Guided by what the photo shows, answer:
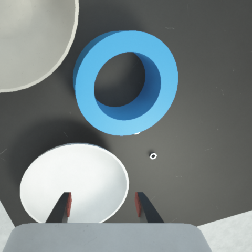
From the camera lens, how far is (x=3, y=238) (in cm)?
113.6

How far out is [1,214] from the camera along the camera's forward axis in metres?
1.069

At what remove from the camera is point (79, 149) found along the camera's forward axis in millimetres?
290

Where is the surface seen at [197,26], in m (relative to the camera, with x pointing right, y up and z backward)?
(0.086, 0.124, -0.278)

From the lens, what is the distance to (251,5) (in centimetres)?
28.8

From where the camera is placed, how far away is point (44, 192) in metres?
0.305

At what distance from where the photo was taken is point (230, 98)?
0.338m

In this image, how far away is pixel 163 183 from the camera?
37.3 cm

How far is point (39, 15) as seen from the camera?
0.216 meters

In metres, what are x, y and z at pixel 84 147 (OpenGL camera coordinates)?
(-0.057, -0.029, -0.286)

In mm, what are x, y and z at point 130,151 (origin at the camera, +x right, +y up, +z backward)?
(6, -38, -327)

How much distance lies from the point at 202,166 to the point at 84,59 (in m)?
0.277

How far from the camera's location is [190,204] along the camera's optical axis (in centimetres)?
41.5

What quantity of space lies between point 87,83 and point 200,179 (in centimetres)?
28.0

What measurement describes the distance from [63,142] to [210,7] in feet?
0.831
